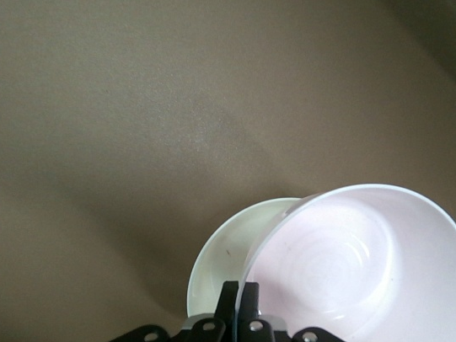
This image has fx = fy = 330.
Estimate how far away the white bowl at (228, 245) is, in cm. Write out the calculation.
Physical span ≈ 9.3 cm
Edge pixels: (187, 311), (268, 199)
Span in the image = √((268 - 187)² + (311 - 199)²) = 138 px
Depth = focal length × physical span / span in the image = 330 × 9.3 / 138 = 22.2 cm
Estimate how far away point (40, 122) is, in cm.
19.9
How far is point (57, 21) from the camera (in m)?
0.197
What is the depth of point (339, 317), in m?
0.196
